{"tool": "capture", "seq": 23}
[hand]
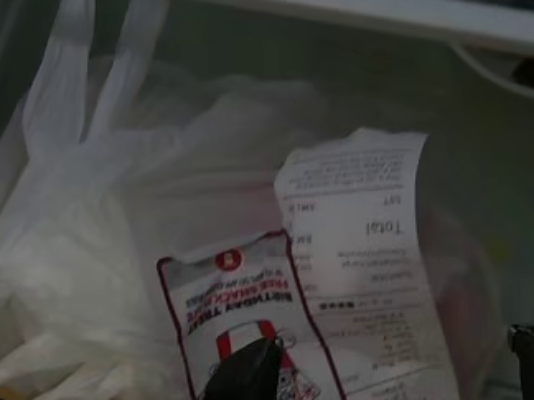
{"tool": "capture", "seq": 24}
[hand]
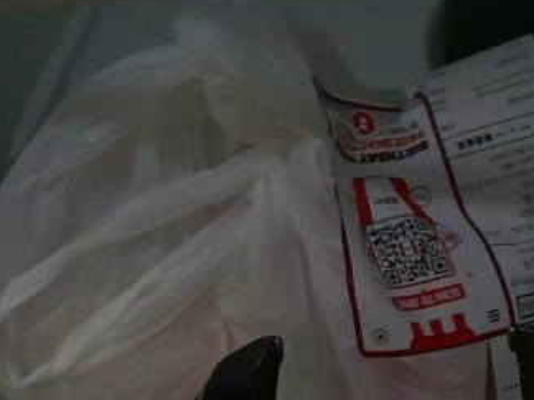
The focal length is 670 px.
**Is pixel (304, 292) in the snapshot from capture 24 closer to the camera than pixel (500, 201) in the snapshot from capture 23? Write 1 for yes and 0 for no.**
1

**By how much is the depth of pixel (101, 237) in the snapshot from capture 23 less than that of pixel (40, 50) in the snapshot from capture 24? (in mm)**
271 mm

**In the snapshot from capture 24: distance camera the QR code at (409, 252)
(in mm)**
~228 mm

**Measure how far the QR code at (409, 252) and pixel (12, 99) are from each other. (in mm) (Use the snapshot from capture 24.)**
~360 mm

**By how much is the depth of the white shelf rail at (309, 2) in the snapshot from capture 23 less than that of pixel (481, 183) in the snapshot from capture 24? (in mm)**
43 mm

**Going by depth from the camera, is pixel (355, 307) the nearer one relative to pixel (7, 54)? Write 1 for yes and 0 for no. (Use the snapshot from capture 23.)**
1

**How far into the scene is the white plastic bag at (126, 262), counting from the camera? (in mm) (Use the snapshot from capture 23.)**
~239 mm

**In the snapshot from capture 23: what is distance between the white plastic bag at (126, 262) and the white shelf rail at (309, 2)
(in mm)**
~109 mm

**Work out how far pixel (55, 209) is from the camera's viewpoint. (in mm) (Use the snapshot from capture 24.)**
~242 mm

